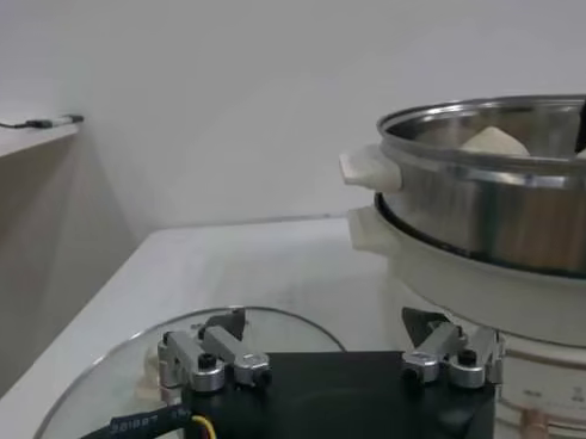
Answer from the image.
Distance of point column 104, row 351 from the lens? Tell me briefly.
Answer:
It's 441 mm away.
So how far away from us is point column 358, row 84 in this picture? Tell me briefly.
Answer:
Maybe 644 mm.
what depth is point column 464, row 152 at
Tell me briefly.
Answer:
Depth: 248 mm.
From this vantage point, how far off is point column 248, row 267? Tell me briefly.
Answer:
Around 587 mm.
Say the depth of point column 450, row 249. Tell me briefly.
Answer:
About 274 mm from the camera.
From where the camera sits, does point column 341, row 51 lie nearer than point column 59, row 245? Return a boolean.
Answer:
True
